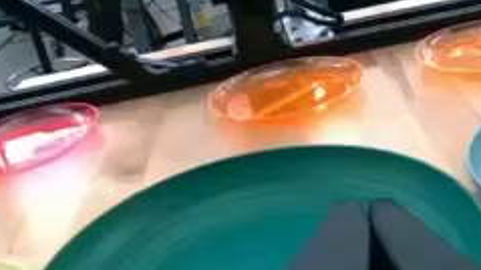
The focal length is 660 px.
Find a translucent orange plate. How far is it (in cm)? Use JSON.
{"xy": [284, 91], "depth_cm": 66.3}
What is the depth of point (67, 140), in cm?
65.5
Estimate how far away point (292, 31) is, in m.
0.769
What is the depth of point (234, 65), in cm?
75.6
